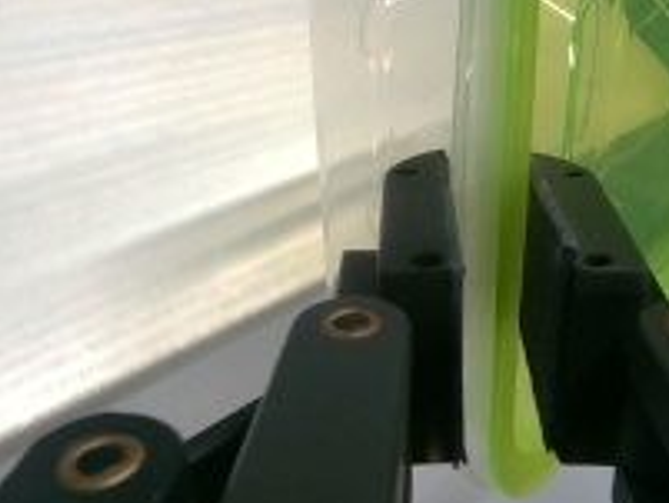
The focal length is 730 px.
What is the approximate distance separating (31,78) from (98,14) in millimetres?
66

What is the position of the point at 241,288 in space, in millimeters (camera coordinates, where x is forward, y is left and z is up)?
(387, 47, -19)

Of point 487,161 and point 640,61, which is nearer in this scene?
point 487,161

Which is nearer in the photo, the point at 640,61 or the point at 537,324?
the point at 537,324

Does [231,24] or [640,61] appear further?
[231,24]

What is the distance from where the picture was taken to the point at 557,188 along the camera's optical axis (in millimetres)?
98

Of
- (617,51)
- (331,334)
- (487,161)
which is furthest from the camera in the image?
(617,51)

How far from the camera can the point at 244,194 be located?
0.418 meters

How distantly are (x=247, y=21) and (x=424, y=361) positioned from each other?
1.460 ft

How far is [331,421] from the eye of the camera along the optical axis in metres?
0.061

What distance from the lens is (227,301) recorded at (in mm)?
380

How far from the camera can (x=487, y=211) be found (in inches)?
3.97

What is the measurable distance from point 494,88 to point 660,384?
0.156 ft

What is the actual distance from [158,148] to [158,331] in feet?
0.352

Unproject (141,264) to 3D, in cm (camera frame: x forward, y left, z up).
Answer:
(36.8, 9.2, -0.6)

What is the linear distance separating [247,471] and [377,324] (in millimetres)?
23

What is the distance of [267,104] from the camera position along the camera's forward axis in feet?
1.518

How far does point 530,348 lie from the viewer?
0.096 metres

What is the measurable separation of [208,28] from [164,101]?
0.242ft

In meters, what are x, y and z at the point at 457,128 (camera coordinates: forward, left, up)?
(0.102, -0.018, 0.018)

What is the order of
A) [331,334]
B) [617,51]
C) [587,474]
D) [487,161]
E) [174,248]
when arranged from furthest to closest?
[587,474] > [174,248] > [617,51] > [487,161] > [331,334]

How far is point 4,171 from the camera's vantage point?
35.9 cm

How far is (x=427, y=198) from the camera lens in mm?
99
